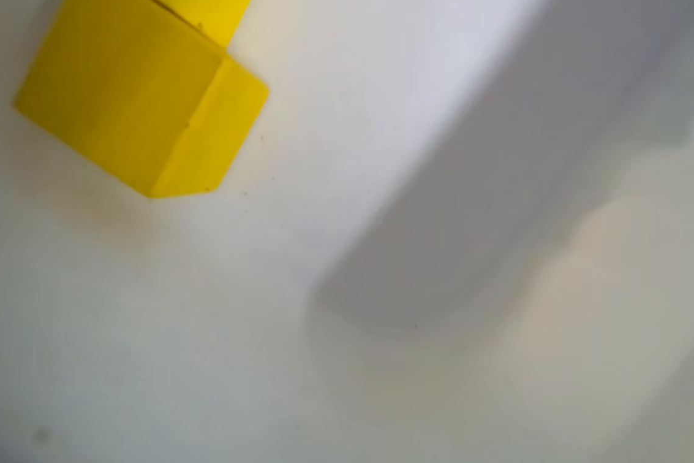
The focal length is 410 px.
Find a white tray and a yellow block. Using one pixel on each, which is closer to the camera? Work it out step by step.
White tray: at (535, 162), depth ≈ 10.6 cm
Yellow block: at (135, 88), depth ≈ 7.7 cm
Depths: 7.7 < 10.6
Answer: yellow block
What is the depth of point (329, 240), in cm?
10.8
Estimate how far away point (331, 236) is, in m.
0.108
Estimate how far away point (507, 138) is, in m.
0.106
